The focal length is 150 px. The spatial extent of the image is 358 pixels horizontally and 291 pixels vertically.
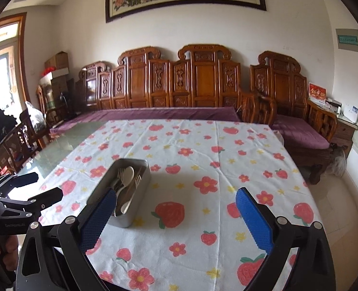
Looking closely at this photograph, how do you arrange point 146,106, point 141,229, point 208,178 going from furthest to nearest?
point 146,106 → point 208,178 → point 141,229

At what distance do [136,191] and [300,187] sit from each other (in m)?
0.504

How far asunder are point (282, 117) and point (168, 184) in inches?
50.71

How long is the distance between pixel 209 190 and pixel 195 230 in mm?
131

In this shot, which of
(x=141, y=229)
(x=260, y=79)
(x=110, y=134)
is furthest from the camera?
(x=260, y=79)

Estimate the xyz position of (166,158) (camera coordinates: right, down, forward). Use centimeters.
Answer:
(-4.4, 4.5, 53.6)

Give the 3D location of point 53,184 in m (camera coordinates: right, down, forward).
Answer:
(-0.493, 0.152, 0.407)

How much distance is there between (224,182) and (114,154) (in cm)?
44.0

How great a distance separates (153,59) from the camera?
4.365 ft

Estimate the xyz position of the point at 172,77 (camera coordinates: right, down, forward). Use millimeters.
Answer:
(-62, -677, 1368)

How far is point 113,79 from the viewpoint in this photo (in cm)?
149.1

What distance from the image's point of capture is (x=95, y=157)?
0.562 meters

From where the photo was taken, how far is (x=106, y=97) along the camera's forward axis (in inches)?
61.90

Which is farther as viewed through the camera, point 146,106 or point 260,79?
point 146,106

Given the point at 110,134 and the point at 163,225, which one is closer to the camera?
the point at 163,225

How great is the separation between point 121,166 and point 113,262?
30.4 centimetres

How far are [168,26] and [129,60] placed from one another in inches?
22.46

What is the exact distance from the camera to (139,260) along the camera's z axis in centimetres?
23.0

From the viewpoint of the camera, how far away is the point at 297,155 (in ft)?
2.590

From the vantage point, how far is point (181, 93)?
1394mm

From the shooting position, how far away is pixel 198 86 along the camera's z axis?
4.408 ft

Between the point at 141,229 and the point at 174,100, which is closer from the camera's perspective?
the point at 141,229

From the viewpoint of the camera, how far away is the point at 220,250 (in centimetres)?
24.4
